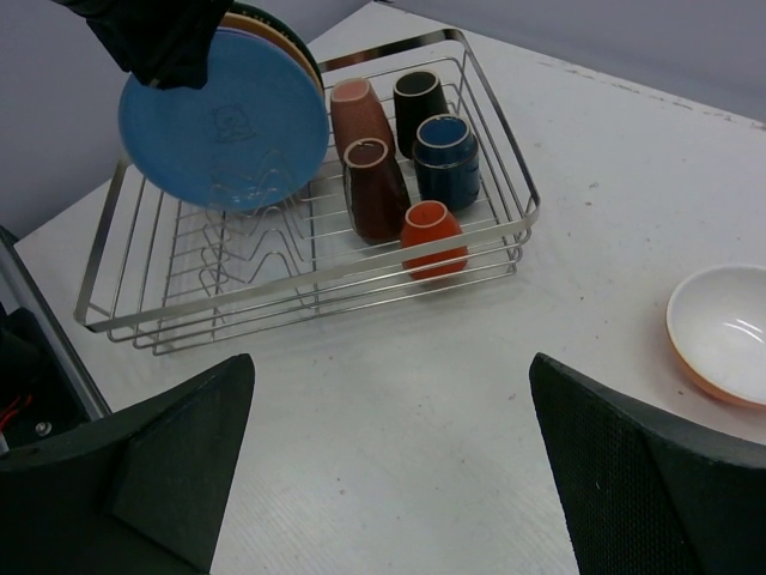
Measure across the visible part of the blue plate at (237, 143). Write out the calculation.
True size ≈ 20.1 cm
Edges: (143, 171), (313, 82)
Apparent size = sqrt((313 - 143)^2 + (171 - 82)^2) = 192 px
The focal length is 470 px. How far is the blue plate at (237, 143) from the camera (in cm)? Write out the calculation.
Depth = focal length * true size / apparent size = 470 * 20.1 / 192 = 49.2 cm
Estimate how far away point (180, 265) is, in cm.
55.5
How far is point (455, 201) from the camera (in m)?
0.476
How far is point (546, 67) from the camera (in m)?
0.633
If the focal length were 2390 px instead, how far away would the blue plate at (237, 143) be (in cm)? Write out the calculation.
Depth = focal length * true size / apparent size = 2390 * 20.1 / 192 = 250.2 cm
